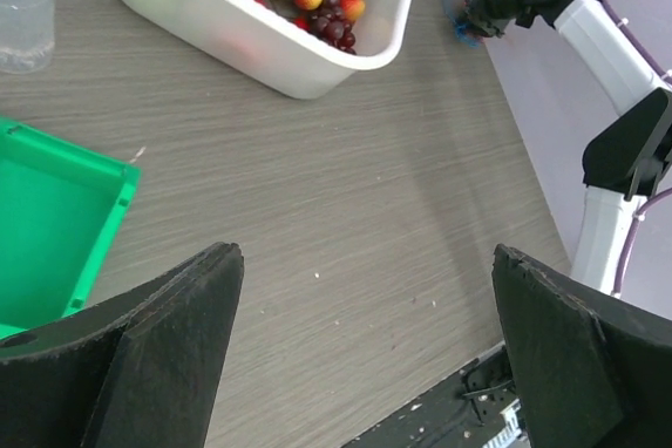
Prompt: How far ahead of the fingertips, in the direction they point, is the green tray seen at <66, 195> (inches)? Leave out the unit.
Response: 7.8

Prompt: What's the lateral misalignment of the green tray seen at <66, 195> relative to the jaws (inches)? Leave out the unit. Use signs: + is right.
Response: -11.4

